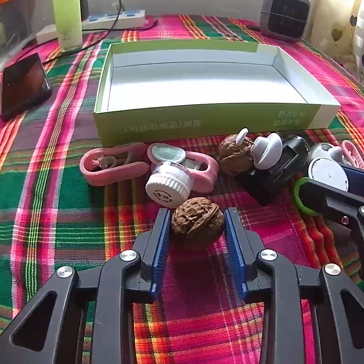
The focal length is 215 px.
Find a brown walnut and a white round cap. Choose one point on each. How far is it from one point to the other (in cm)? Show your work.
Brown walnut: at (197, 225), depth ≈ 10.5 cm
White round cap: at (167, 182), depth ≈ 12.1 cm
Gap in the image plane ≈ 2.6 cm
Depth gap = 12.1 - 10.5 = 1.6 cm
Total distance = sqrt(gap in the image plane^2 + depth gap^2) = sqrt(2.6^2 + 1.6^2) = 3.1 cm
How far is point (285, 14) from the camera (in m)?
0.376
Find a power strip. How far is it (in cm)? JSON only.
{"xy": [110, 19], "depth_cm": 35.0}
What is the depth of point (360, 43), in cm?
43.8
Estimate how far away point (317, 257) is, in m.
0.123
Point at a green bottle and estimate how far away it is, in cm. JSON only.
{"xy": [67, 10], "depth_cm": 23.9}
